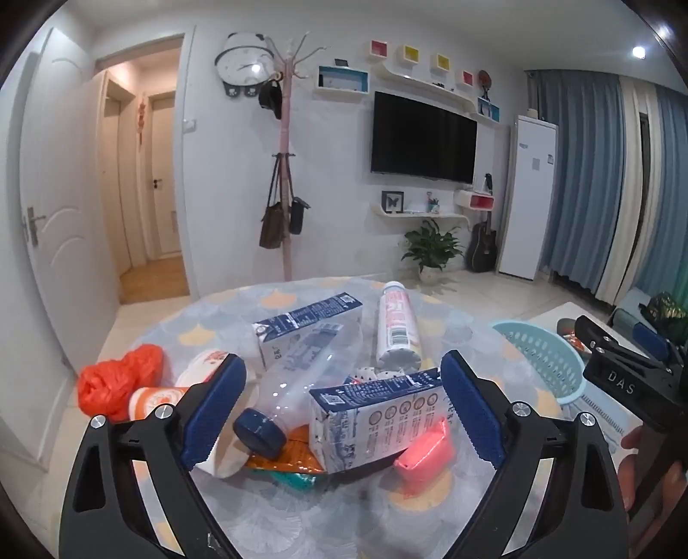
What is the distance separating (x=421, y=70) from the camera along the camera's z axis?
1570 mm

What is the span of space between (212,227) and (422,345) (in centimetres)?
163.7

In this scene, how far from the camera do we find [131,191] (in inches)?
83.70

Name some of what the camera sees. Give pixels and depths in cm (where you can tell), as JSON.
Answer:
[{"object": "clear plastic bottle", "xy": [297, 379]}, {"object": "milk carton", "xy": [379, 415], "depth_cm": 16.3}, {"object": "orange plastic bag", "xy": [116, 381]}]

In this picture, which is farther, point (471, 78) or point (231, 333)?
point (471, 78)

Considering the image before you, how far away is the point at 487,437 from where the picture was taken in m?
0.065

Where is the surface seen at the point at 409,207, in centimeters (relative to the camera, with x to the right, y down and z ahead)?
(52.9, -62.1, 204.0)

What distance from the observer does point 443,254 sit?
2.012m

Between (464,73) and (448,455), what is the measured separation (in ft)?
8.833

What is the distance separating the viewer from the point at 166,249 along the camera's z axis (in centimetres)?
272.7

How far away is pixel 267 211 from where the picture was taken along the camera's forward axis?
4.552ft

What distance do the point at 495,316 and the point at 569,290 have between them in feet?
4.867

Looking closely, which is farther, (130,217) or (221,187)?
(130,217)

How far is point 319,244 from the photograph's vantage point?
1893mm

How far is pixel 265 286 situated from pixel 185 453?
1.348ft

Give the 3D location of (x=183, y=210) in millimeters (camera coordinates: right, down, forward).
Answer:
(-1047, -483, 1447)

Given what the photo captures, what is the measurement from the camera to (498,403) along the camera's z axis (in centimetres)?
7.0

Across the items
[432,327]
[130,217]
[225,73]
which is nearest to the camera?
[432,327]
